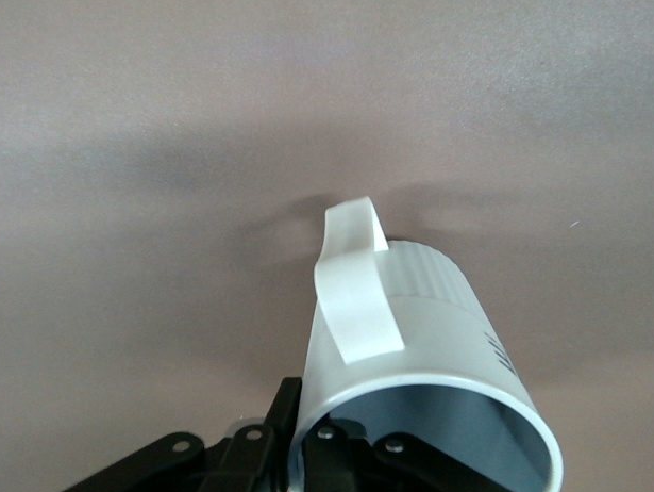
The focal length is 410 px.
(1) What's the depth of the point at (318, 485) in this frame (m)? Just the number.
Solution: 0.09
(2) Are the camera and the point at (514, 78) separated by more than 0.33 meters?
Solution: no
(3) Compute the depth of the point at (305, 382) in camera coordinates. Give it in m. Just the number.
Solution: 0.14
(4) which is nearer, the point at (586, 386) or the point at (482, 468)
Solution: point at (482, 468)
